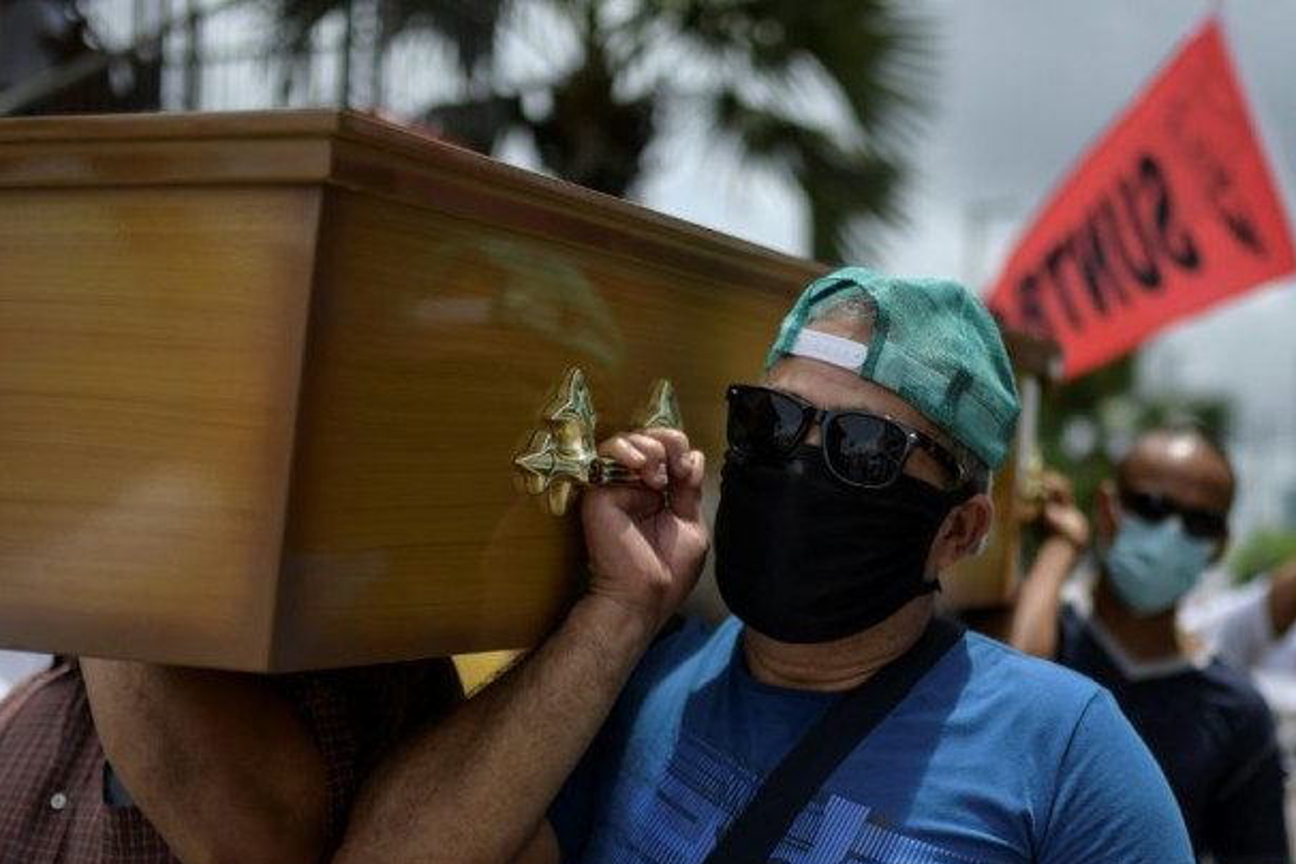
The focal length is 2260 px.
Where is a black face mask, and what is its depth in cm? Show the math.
Location: (822, 546)
Edge pixels: (717, 548), (933, 542)
Span in pixels = √((933 - 717)² + (548 - 542)²) = 216 px
Actual span ≈ 16.0 cm
Distance from the camera = focal length × actual span / span in pixels = 2260 × 16.0 / 216 = 167.4 cm
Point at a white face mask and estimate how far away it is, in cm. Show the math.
Location: (1155, 563)
Edge pixels: (1108, 576), (1217, 544)
Span in pixels = √((1217 - 1108)² + (576 - 544)²) = 114 px
Actual span ≈ 13.2 cm
Distance from the camera = focal length × actual span / span in pixels = 2260 × 13.2 / 114 = 261.7 cm
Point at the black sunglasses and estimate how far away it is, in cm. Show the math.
Location: (837, 437)
Edge pixels: (728, 413), (965, 469)
Span in pixels = √((965 - 728)² + (469 - 413)²) = 244 px
Actual span ≈ 17.8 cm
Distance from the camera = focal length × actual span / span in pixels = 2260 × 17.8 / 244 = 164.9 cm
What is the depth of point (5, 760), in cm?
181.7
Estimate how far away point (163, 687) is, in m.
1.578
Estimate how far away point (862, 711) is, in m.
1.654
